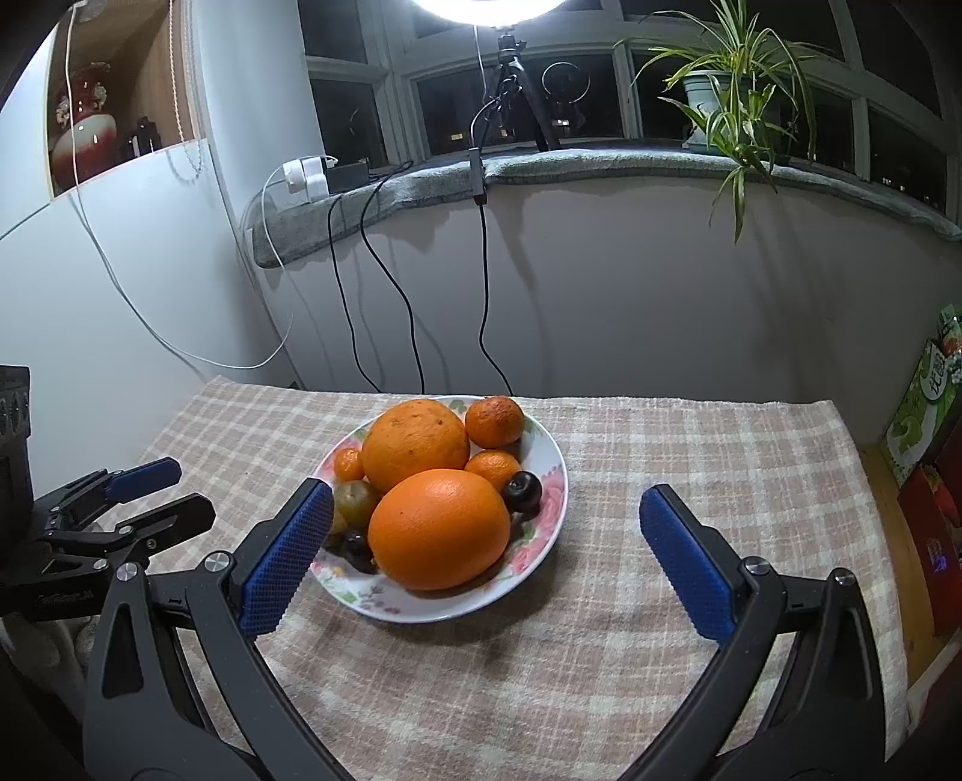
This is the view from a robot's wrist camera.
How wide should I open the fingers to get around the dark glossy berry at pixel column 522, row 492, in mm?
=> 23 millimeters
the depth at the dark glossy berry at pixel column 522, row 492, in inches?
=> 7.9 inches
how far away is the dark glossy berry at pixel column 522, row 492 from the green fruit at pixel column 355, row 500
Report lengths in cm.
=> 10.6 centimeters
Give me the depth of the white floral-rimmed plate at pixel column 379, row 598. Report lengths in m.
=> 0.171 meters
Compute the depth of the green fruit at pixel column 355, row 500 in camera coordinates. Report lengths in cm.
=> 21.7 centimeters
